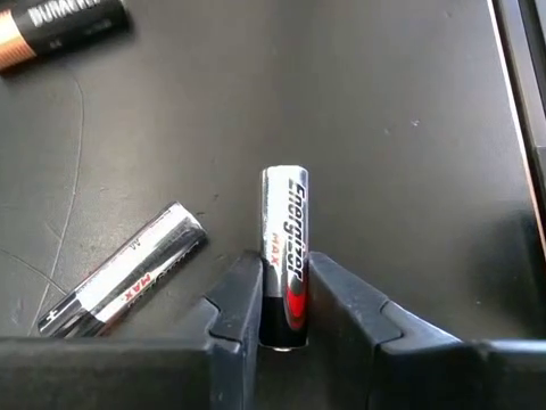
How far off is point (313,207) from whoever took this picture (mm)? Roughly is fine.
97
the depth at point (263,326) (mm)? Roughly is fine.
89
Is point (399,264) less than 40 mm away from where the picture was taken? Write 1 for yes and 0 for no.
0
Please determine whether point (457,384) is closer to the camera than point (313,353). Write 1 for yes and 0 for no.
1
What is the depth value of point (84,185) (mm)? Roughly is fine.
93
